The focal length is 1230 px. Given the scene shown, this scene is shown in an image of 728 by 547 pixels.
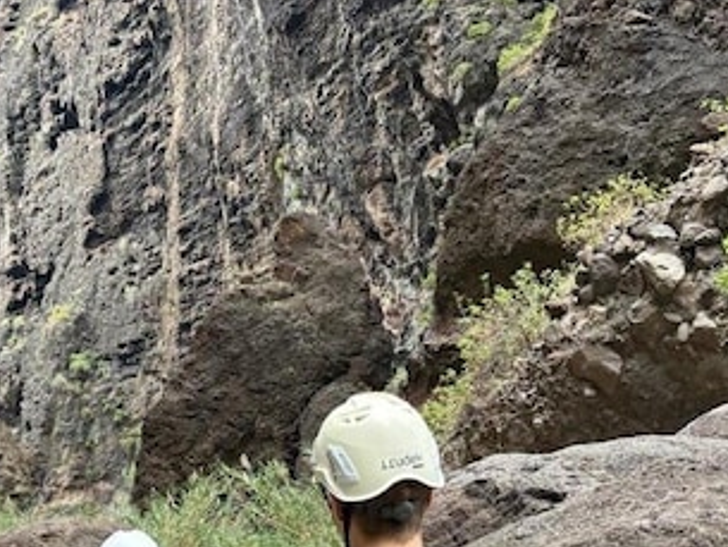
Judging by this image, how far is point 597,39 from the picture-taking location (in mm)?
12912

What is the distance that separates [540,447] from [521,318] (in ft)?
7.37

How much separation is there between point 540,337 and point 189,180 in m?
29.1

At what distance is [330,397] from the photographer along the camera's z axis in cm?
1652

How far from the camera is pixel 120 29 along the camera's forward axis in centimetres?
4408

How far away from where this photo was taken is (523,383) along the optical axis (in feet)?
29.9

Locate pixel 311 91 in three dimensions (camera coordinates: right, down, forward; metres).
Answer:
(-1.29, -4.24, 29.41)

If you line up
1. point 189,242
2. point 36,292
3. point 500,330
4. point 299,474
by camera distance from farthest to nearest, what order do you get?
point 36,292
point 189,242
point 299,474
point 500,330

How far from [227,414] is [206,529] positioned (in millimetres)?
3965

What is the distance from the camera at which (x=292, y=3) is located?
30742 mm

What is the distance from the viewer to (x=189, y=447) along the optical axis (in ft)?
54.3

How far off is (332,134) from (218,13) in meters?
10.8

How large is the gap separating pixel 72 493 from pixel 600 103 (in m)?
24.3

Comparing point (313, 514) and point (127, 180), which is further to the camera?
point (127, 180)

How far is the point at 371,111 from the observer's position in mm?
25909

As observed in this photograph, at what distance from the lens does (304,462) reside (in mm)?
15904

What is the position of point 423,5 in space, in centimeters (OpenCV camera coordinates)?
(98, -470, 2259)

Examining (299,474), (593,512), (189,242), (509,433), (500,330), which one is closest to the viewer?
(593,512)

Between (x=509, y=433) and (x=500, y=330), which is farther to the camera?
(x=500, y=330)

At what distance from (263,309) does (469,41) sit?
5.53 meters

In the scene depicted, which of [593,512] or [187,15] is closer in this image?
[593,512]

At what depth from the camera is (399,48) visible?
957 inches

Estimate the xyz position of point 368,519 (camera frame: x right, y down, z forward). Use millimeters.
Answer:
(8, 454, 2265)
